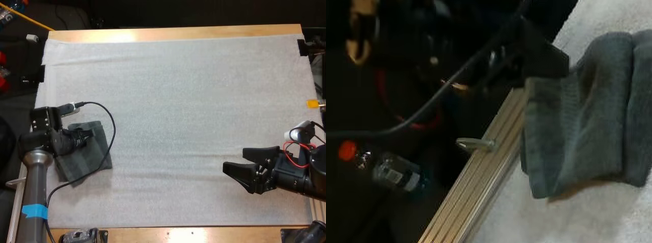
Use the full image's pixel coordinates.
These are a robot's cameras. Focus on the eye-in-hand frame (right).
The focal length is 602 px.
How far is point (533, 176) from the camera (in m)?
0.631
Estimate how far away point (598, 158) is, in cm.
58.3
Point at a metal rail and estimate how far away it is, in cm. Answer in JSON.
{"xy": [476, 193], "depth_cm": 74.1}
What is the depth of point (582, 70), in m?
0.644
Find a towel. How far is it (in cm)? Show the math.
Position in the image: (600, 114)
Endpoints: (592, 41), (600, 180)
Size in pixels = sqrt((600 - 592)**2 + (180 - 41)**2) = 139 px
Actual size ~ 14.8 cm
Distance = focal length * actual size / size in pixels = 602 * 14.8 / 139 = 64.1 cm
